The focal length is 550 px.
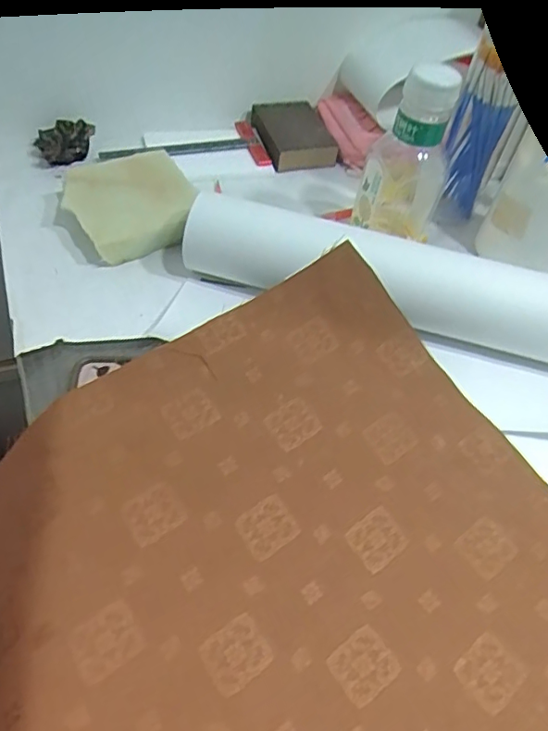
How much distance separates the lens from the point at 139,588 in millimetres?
308

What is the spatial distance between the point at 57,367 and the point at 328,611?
26.7cm

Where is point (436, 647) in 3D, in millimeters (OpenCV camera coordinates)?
(91, 157, 308)

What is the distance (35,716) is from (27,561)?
0.080 m

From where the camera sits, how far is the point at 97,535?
1.047 ft

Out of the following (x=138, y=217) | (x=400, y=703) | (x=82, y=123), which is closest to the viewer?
(x=400, y=703)

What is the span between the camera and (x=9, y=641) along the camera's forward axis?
11.84 inches

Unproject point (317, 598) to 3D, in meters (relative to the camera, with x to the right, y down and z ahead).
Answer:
(0.025, 0.134, 0.319)

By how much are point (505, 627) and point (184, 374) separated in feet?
0.826

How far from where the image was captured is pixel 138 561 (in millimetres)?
315

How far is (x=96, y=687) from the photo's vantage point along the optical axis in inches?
10.98

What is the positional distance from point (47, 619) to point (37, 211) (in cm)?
37.3

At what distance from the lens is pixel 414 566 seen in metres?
0.335

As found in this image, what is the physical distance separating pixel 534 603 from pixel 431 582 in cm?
6.1

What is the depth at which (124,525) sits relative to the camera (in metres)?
0.324

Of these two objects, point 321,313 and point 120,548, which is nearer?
point 120,548

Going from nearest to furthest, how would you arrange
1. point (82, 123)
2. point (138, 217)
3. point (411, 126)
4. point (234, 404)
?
point (234, 404) < point (411, 126) < point (138, 217) < point (82, 123)

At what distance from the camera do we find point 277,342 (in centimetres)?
40.5

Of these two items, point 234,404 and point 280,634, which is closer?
point 280,634

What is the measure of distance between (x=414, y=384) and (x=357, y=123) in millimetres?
339

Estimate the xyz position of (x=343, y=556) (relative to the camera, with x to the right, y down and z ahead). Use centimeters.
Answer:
(4.2, 11.6, 33.3)

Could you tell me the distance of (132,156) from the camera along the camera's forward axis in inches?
20.05

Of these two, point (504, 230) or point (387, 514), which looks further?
point (504, 230)
